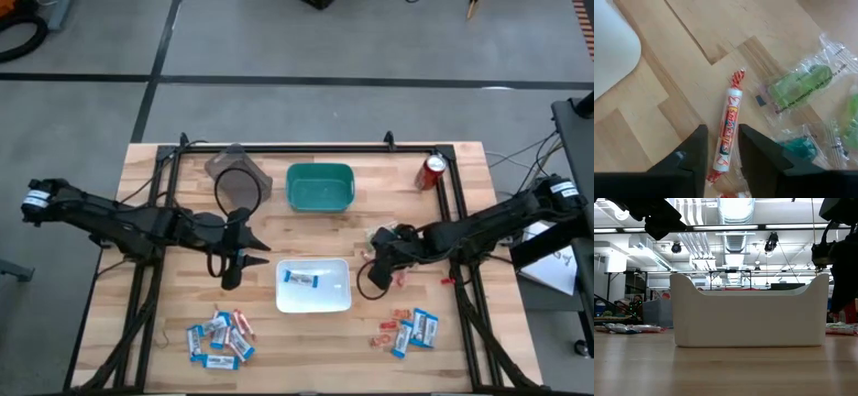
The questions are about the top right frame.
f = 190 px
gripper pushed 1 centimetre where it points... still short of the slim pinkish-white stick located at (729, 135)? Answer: yes
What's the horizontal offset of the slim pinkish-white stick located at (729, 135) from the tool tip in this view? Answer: 0.4 centimetres to the right
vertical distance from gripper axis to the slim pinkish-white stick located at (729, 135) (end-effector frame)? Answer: 1.7 centimetres down
